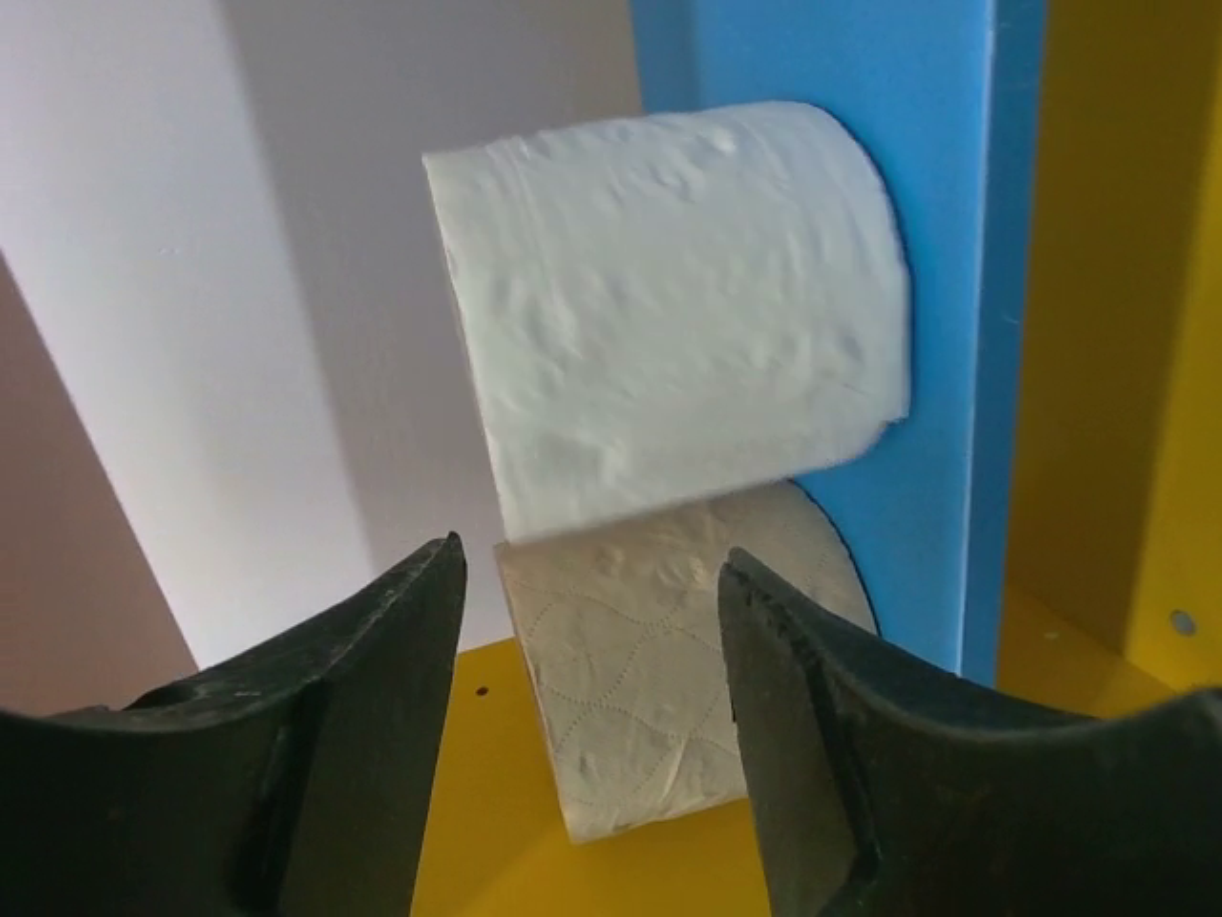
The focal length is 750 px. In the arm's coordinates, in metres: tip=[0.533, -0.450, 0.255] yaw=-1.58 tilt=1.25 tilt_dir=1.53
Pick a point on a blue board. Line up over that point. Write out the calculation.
Blue board: at (930, 81)
Going straight down, the gripper lands at: (995, 447)
Gap right in the picture ≈ -0.051 m
Gap up in the picture ≈ 0.063 m
Picture right, in the arm's axes = (cos(yaw), sin(yaw)) = (cos(-1.58), sin(-1.58)) = (-0.009, -1.000)
Picture up, in the arm's axes = (-sin(yaw), cos(yaw)) = (1.000, -0.009)
Move = gap right × picture right + gap up × picture up = -0.051 × (-0.009, -1.000) + 0.063 × (1.000, -0.009) = (0.063, 0.050) m
Target = tip + move = (0.533, -0.450) + (0.063, 0.050) = (0.596, -0.400) m
Distance to move = √(0.063² + 0.050²) = 0.080 m
Already lined up (within 0.02 m)? 0.080 ≥ 0.02, so no
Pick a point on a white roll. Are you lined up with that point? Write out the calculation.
White roll: at (680, 285)
Going straight down, the gripper lands at: (995, 447)
Gap right in the picture ≈ -0.058 m
Gap up in the picture ≈ 0.017 m
Picture right, in the arm's axes = (cos(yaw), sin(yaw)) = (cos(-1.58), sin(-1.58)) = (-0.009, -1.000)
Picture up, in the arm's axes = (-sin(yaw), cos(yaw)) = (1.000, -0.009)
Move = gap right × picture right + gap up × picture up = -0.058 × (-0.009, -1.000) + 0.017 × (1.000, -0.009) = (0.018, 0.058) m
Target = tip + move = (0.533, -0.450) + (0.018, 0.058) = (0.551, -0.392) m
Distance to move = √(0.018² + 0.058²) = 0.061 m
Lined up (within 0.02 m)? 0.061 ≥ 0.02, so no
